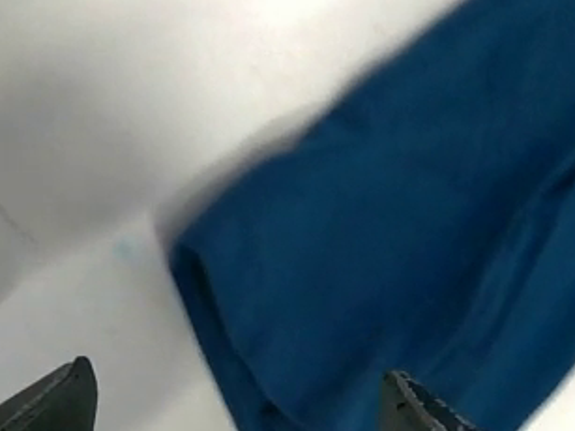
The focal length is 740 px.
**Question:** Which is at less depth: the spot at pixel <132, 407> or the spot at pixel <302, 355>? Use a full sentence.
**Answer:** Of the spot at pixel <132, 407> and the spot at pixel <302, 355>, the one in front from the camera's view is the spot at pixel <132, 407>.

**Question:** Compute the depth of the spot at pixel <407, 207> in camera coordinates. In cm, please. Use a full sentence.
**Answer:** The spot at pixel <407, 207> has a depth from the camera of 25.6 cm.

**Question:** With the spot at pixel <12, 240> as zero, what's the depth of the spot at pixel <291, 72>, in cm? Use a full sentence.
**Answer:** The spot at pixel <291, 72> is farther from the camera than the spot at pixel <12, 240> by 4.6 cm.

**Question:** Depth to the spot at pixel <205, 276>, please. In cm, please. Use a full sentence.
**Answer:** Along the camera's viewing axis, the spot at pixel <205, 276> is 20.3 cm out.

